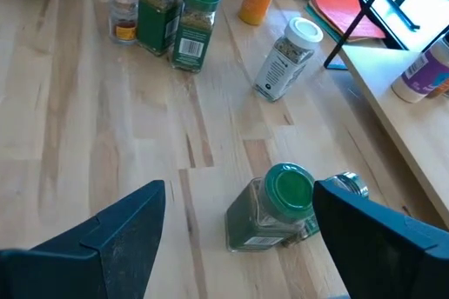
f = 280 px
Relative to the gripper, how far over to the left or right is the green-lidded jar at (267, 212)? The left-right offset of the green-lidded jar at (267, 212) with respect to the end effector is 28 millimeters to the right.
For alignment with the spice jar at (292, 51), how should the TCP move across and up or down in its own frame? The in-plane displacement from the gripper axis to the spice jar at (292, 51) amounts to 85 millimeters to the right and 41 millimeters up.
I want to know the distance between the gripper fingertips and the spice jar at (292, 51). From the fingertips, the distance to the spice jar at (292, 51) comes to 282 millimeters.
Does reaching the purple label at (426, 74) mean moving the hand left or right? The purple label at (426, 74) is positioned to the gripper's right.
